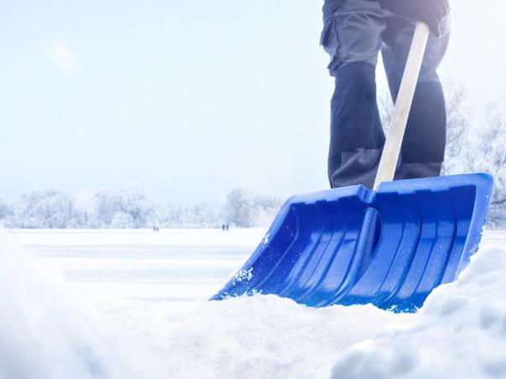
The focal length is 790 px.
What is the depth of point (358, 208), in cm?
146.0
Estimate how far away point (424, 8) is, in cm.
163.0
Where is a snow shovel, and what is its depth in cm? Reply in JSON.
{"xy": [371, 232], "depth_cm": 143.4}
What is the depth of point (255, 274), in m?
1.46
